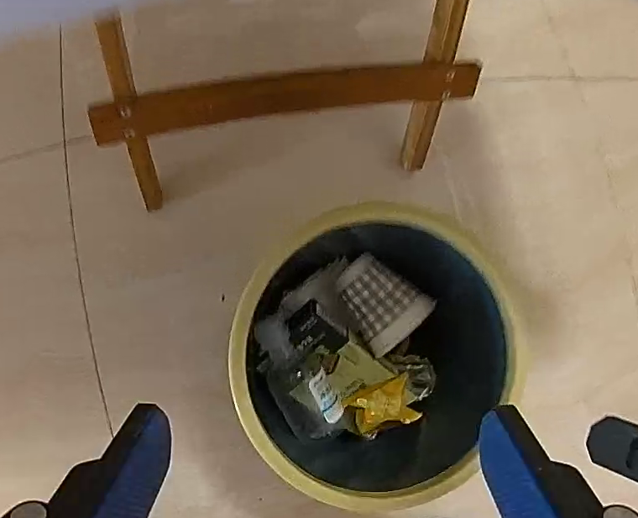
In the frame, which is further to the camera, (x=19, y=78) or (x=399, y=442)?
(x=19, y=78)

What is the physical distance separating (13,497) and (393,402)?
0.499 metres

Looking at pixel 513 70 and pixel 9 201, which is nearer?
pixel 9 201

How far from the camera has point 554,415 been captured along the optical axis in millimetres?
663

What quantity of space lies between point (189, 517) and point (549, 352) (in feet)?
1.749

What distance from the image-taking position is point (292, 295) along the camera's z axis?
52.5 cm

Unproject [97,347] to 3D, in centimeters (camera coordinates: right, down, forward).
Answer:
(-26.8, 10.5, 58.1)

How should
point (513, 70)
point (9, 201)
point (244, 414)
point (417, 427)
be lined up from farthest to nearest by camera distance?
point (513, 70), point (9, 201), point (417, 427), point (244, 414)

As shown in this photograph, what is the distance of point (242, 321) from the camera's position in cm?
36.8

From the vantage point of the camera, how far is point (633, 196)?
29.24 inches

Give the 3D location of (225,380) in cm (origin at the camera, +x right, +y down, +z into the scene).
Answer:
(-11.2, 14.5, 60.0)

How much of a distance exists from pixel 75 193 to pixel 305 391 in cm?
38.0

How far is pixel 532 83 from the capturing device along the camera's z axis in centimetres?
73.6

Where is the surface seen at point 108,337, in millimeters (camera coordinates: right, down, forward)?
(-254, 94, 585)

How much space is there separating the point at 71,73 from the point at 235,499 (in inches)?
23.64

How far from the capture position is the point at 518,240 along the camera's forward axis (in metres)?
0.690

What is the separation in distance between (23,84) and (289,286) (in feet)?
1.565

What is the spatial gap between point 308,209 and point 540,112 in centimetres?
40.1

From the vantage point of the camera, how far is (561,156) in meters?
0.725

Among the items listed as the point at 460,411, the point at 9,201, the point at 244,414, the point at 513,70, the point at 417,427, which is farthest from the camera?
the point at 513,70

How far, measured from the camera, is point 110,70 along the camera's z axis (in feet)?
1.436

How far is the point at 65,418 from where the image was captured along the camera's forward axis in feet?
1.840
